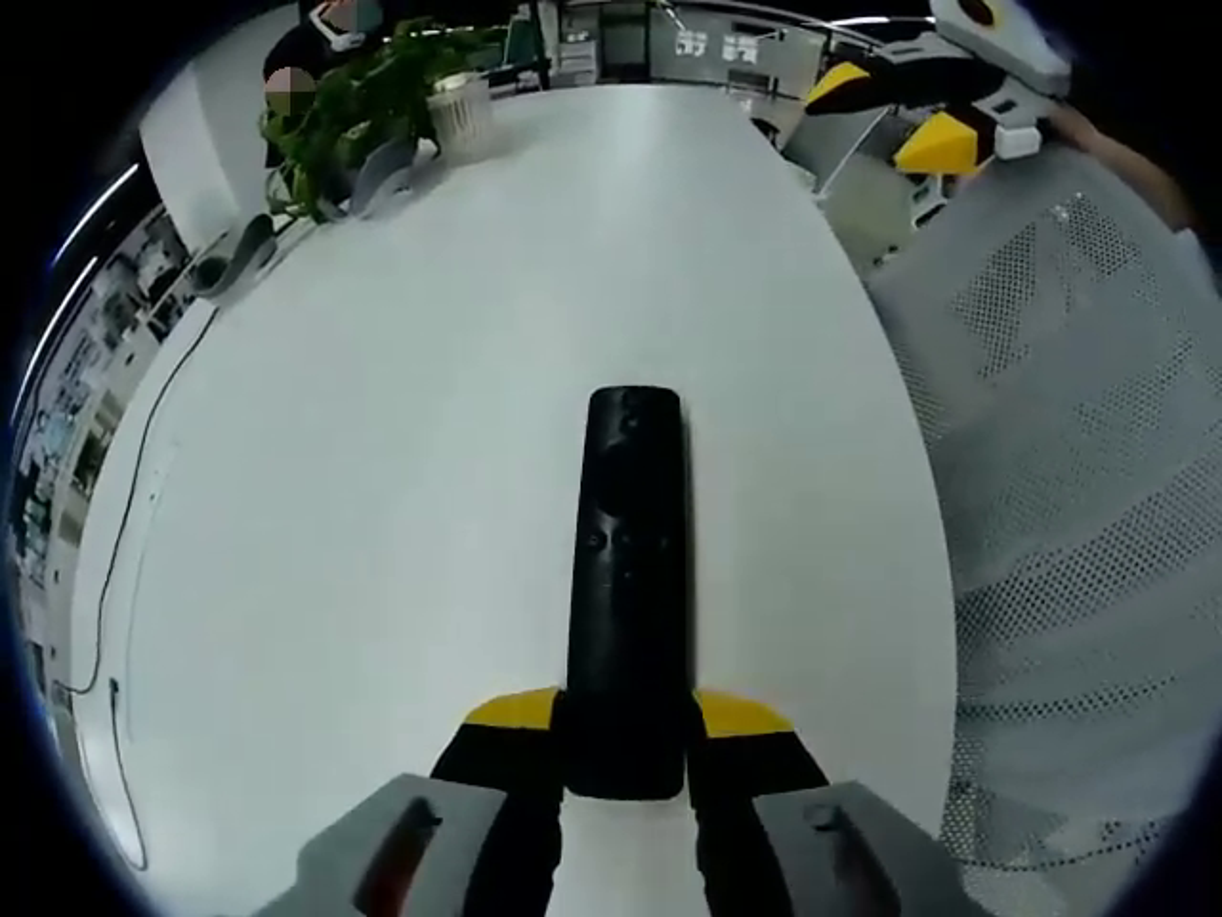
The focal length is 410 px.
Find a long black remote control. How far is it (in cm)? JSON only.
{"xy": [625, 705], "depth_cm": 10.5}
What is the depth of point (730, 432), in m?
0.17
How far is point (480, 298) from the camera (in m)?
0.21
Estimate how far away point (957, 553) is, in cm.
14.9
